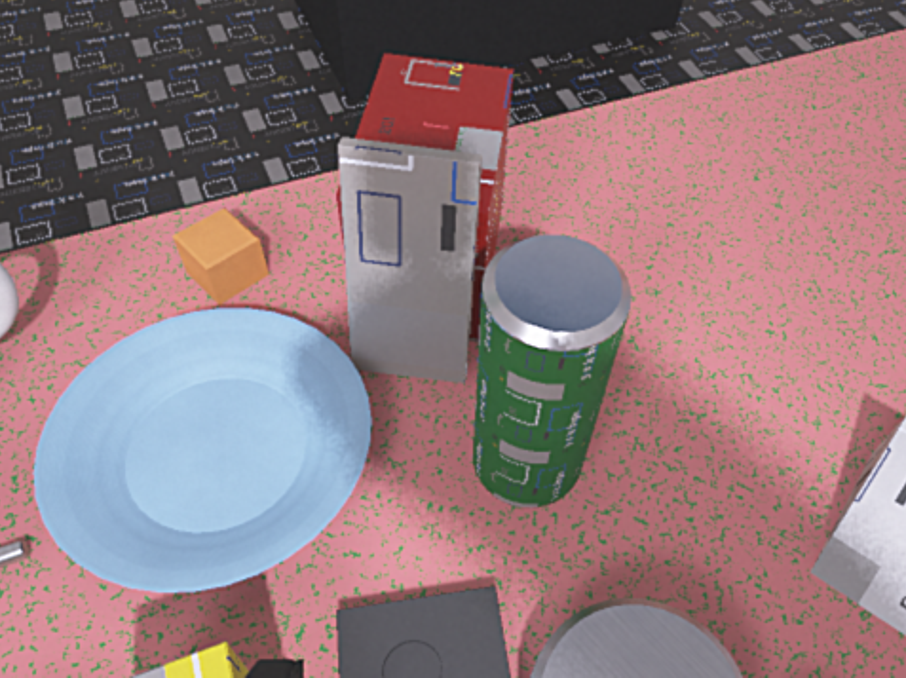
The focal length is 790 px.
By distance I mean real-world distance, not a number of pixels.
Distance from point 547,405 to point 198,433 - 184 millimetres
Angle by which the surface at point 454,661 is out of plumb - 90 deg
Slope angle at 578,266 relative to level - 0 deg
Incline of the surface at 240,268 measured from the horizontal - 90 deg
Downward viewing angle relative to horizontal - 54 deg
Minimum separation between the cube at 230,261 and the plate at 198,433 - 18 millimetres
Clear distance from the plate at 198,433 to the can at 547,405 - 47 millimetres
